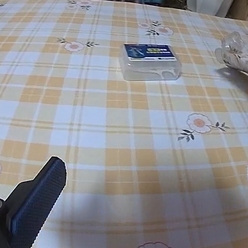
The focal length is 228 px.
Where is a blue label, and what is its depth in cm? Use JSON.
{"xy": [149, 51], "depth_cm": 30.6}
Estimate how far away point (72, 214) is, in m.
0.156
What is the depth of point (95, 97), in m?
0.261
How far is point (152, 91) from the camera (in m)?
0.289
